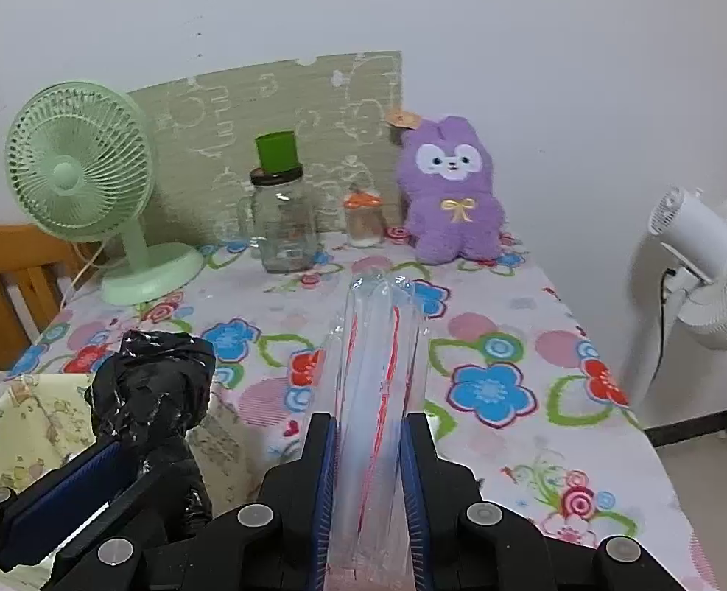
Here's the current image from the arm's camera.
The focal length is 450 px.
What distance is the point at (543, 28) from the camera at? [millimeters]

569 millimeters.

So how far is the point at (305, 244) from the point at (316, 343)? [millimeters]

185 millimeters.

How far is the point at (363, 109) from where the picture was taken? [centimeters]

64.5 centimeters.

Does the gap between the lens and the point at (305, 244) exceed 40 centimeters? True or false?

True.

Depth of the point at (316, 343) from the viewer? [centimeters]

47.0 centimeters.

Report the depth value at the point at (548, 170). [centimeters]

68.7 centimeters.

